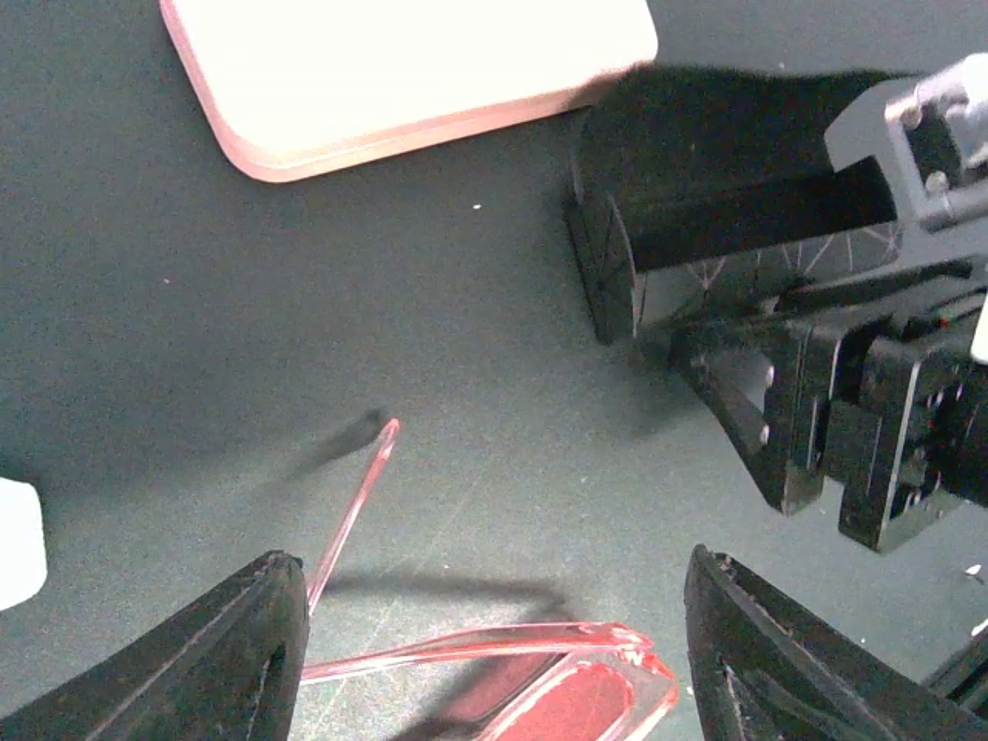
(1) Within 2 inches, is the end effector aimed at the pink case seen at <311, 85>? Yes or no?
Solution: no
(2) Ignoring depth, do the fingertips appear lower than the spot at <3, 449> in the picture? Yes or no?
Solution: Yes.
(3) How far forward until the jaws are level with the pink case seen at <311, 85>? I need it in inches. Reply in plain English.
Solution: To be level with the pink case seen at <311, 85>, the gripper must still advance 4.4 inches.
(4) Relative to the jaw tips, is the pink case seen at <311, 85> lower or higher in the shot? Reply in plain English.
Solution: The pink case seen at <311, 85> is higher in the shot.
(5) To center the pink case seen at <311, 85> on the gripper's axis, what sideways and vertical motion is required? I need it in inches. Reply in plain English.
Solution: The alignment correction needed for the pink case seen at <311, 85> in the gripper frame is 2.1 inches left and 2.8 inches up.
